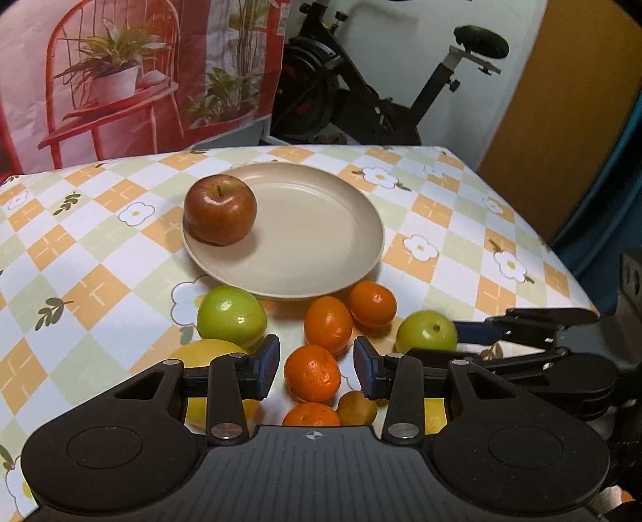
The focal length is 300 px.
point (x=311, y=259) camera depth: 11.1 in
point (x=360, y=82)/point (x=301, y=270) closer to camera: point (x=301, y=270)
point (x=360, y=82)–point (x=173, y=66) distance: 28.1 in
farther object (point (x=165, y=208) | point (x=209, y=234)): point (x=165, y=208)
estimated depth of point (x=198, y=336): 8.5 in
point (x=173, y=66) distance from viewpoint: 26.1 in
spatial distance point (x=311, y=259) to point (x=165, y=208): 6.9 in
